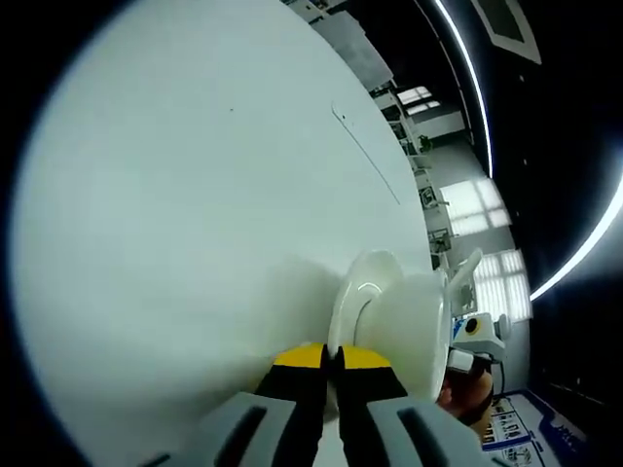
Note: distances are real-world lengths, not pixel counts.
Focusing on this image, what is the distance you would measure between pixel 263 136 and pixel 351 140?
22.0 centimetres

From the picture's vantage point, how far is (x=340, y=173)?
25.1 cm

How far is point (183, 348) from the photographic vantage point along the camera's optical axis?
7.6 cm

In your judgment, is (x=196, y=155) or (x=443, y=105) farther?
(x=443, y=105)

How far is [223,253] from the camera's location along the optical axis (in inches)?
4.30

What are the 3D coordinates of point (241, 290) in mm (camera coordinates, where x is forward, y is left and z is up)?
(114, 51, -23)

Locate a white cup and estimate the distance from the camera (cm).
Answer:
(414, 326), 11.0 cm

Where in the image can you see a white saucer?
(356,302)

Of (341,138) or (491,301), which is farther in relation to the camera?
(491,301)

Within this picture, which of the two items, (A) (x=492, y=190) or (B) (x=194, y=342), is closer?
(B) (x=194, y=342)

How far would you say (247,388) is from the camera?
9.8cm

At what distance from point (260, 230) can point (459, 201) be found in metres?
5.938

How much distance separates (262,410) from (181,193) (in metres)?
0.113

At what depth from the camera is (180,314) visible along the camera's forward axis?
0.264 feet

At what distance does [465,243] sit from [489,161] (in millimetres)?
2261

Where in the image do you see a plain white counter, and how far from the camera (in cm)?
[195,196], 9.8 cm

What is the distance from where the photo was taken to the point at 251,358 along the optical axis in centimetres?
10.7

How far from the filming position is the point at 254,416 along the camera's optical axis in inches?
1.94

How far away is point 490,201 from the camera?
402.0cm

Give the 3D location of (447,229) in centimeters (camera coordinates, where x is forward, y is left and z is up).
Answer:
(455.3, -304.9, 59.3)
